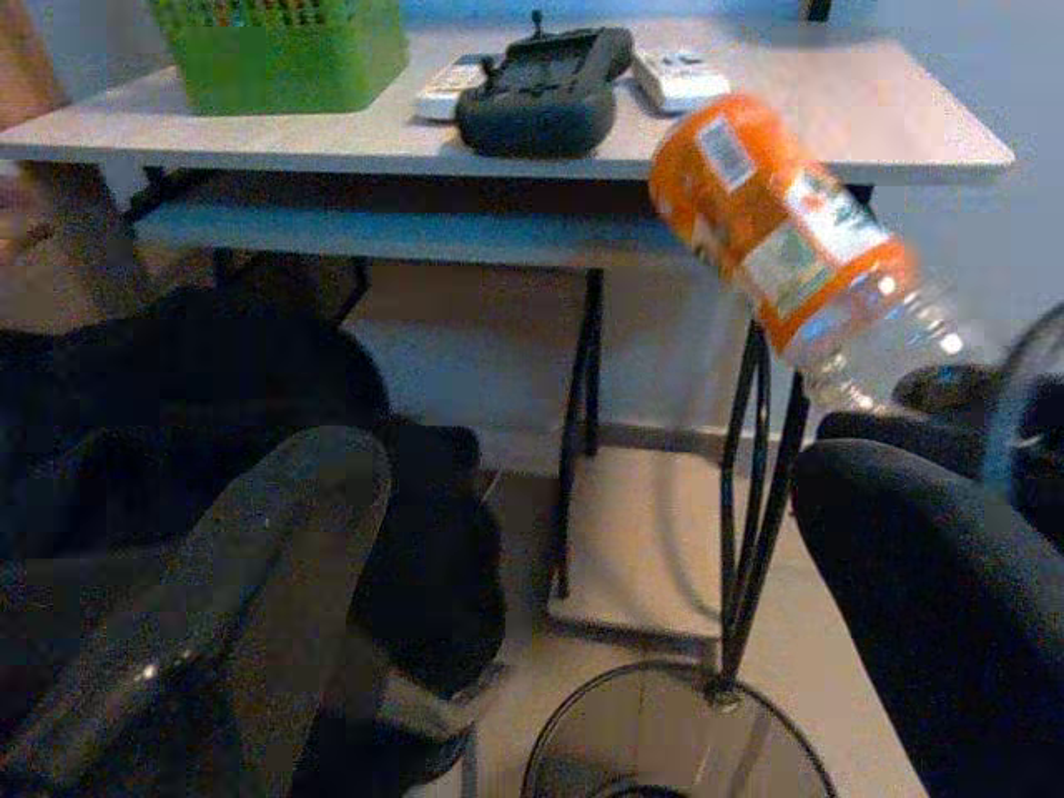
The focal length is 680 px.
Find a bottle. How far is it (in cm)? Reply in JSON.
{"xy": [848, 308], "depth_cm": 22.8}
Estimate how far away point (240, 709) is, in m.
0.061
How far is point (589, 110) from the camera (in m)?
0.363
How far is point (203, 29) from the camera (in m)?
0.453
